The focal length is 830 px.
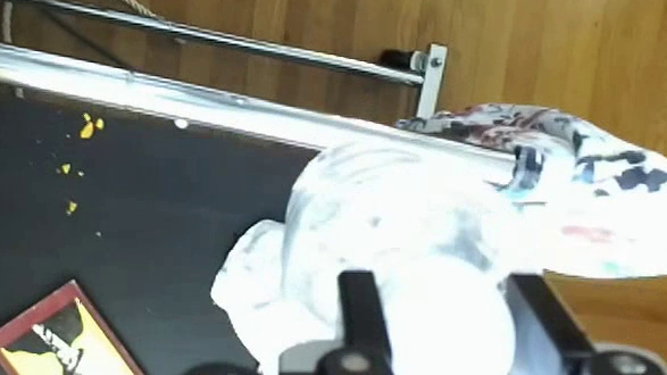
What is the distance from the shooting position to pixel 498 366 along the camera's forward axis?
0.17 m

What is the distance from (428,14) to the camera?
1.39m

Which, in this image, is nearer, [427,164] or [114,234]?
[427,164]

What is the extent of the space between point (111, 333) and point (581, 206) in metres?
0.53

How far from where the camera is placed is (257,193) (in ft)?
2.86

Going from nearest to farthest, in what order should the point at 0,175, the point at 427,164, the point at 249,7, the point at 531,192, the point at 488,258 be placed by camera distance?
the point at 488,258
the point at 427,164
the point at 531,192
the point at 0,175
the point at 249,7

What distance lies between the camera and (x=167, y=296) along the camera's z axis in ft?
2.81

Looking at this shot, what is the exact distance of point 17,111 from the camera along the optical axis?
32.22 inches

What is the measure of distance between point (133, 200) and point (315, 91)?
1.754 ft

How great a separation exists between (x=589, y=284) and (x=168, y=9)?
2.787 ft

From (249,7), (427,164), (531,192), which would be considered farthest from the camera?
(249,7)

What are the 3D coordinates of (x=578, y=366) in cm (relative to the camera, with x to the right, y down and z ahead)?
(3.9, 2.9, 13.3)

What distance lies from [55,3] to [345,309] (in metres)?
1.10

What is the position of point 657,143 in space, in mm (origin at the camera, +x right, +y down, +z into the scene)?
(563, -74, 1498)

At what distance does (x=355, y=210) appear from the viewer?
0.20m

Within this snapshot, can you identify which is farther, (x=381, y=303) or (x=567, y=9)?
(x=567, y=9)

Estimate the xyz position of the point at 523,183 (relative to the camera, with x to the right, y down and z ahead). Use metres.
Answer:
(0.109, -0.002, 0.489)

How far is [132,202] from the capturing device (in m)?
0.85

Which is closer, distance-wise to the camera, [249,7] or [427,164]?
[427,164]

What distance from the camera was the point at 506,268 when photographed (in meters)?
0.19

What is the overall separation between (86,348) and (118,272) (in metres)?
0.08

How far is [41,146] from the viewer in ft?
2.71

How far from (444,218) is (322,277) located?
3.2cm
